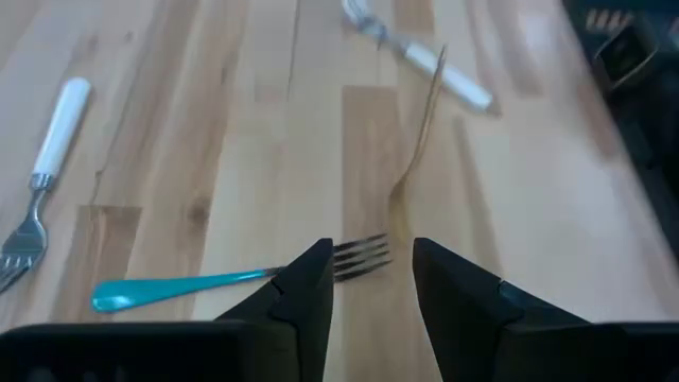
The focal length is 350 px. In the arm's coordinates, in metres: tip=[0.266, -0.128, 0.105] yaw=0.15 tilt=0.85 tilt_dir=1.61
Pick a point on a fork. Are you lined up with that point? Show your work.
Fork: at (24, 247)
Spot straight below the gripper: (338, 313)
Error right in the image ≈ -0.191 m
Error up in the image ≈ 0.034 m
Image right, in the arm's axes = (cos(yaw), sin(yaw)) = (cos(0.15), sin(0.15)) = (0.989, 0.149)
Image up, in the arm's axes = (-sin(yaw), cos(yaw)) = (-0.149, 0.989)
Move = error right × image right + error up × image up = -0.191 × (0.989, 0.149) + 0.034 × (-0.149, 0.989) = (-0.194, 0.005) m
Goal = tip + move = (0.266, -0.128) + (-0.194, 0.005) = (0.072, -0.123) m
Distance to move = √((-0.194)² + 0.005²) = 0.194 m
Lined up (within 0.02 m)? 0.194 ≥ 0.02, so no
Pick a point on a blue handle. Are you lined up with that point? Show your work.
Blue handle: at (119, 295)
Spot straight below the gripper: (338, 313)
Error right in the image ≈ -0.129 m
Error up in the image ≈ 0.006 m
Image right, in the arm's axes = (cos(yaw), sin(yaw)) = (cos(0.15), sin(0.15)) = (0.989, 0.149)
Image up, in the arm's axes = (-sin(yaw), cos(yaw)) = (-0.149, 0.989)
Move = error right × image right + error up × image up = -0.129 × (0.989, 0.149) + 0.006 × (-0.149, 0.989) = (-0.128, -0.013) m
Goal = tip + move = (0.266, -0.128) + (-0.128, -0.013) = (0.138, -0.141) m
Distance to move = √((-0.128)² + (-0.013)²) = 0.129 m
Lined up (within 0.02 m)? 0.129 ≥ 0.02, so no
